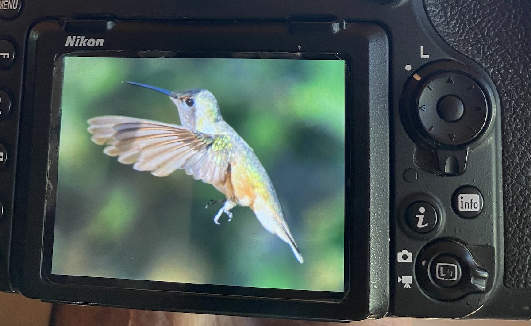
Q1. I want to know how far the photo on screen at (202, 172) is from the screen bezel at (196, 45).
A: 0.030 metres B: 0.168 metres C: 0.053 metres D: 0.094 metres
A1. A

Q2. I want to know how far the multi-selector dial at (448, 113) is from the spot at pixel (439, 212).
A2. 0.022 metres

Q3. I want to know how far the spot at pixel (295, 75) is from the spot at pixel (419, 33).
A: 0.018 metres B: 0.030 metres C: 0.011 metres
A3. B

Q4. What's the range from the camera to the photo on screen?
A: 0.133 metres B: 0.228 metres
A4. A

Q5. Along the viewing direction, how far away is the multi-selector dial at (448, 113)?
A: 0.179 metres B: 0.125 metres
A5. B

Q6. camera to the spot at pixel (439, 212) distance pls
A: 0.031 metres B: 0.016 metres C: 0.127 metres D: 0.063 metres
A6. C

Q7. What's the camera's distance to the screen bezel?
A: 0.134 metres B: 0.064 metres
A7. A

